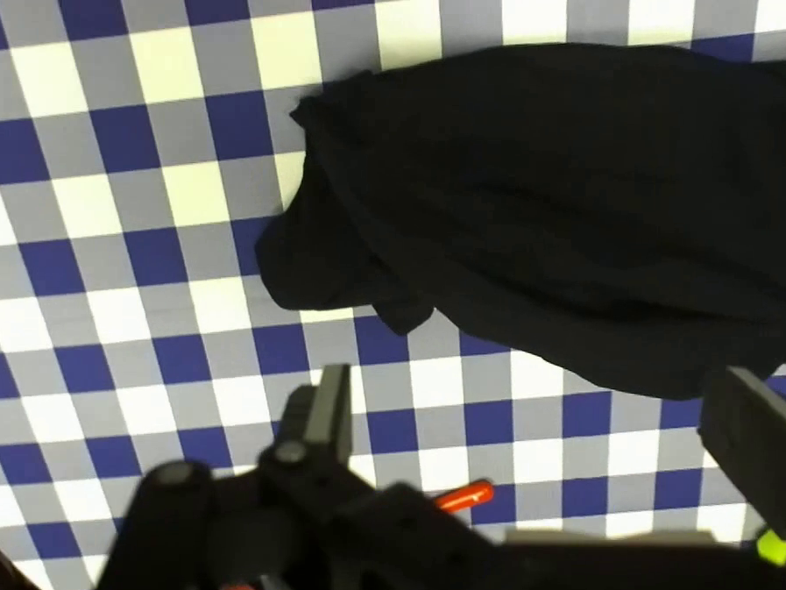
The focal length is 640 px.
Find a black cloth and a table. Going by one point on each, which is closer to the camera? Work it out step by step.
Black cloth: pixel (588, 202), depth ≈ 42.0 cm
Table: pixel (53, 263), depth ≈ 48.3 cm
Compare the depths: 42.0 < 48.3
Closer: black cloth
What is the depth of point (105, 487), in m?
0.569
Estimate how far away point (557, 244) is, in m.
0.416
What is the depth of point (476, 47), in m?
0.419
